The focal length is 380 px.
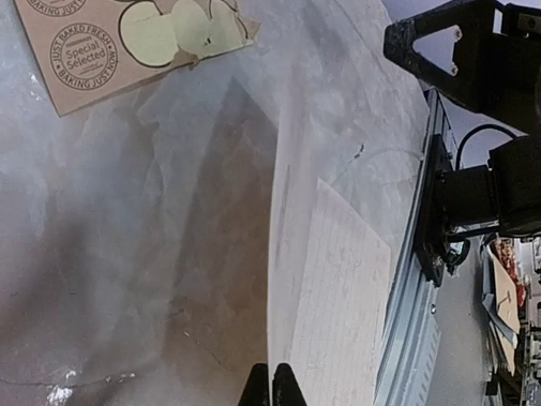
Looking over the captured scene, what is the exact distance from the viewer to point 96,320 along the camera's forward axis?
0.348 ft

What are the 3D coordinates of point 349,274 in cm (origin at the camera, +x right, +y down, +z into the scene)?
(4.9, 4.4, 22.9)

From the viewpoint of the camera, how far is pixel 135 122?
5.05 inches

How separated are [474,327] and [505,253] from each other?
310 millimetres

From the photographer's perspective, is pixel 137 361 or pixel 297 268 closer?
pixel 137 361

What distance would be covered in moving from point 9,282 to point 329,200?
0.174 meters

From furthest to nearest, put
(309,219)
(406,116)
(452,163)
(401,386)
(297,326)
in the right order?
(452,163) > (406,116) > (401,386) > (309,219) > (297,326)

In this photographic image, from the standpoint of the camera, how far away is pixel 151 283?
0.124m

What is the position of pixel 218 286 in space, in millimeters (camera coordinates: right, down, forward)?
(-21, 33, 147)

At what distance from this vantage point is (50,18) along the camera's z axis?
0.099 m

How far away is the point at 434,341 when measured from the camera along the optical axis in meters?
0.340

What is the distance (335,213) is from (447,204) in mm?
208

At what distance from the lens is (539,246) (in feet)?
3.482

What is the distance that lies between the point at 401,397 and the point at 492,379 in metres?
0.527

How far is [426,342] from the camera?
0.324 meters

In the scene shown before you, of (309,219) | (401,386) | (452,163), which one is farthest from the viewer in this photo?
(452,163)

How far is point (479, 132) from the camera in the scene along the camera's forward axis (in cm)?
53.4

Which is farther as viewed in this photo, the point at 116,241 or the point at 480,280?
the point at 480,280

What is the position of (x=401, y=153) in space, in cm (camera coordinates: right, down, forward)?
(12.2, -4.6, 33.9)

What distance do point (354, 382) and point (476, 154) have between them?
48.8 cm

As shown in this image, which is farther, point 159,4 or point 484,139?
point 484,139

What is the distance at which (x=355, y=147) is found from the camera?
0.262m

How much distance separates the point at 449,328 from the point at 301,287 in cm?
30.0
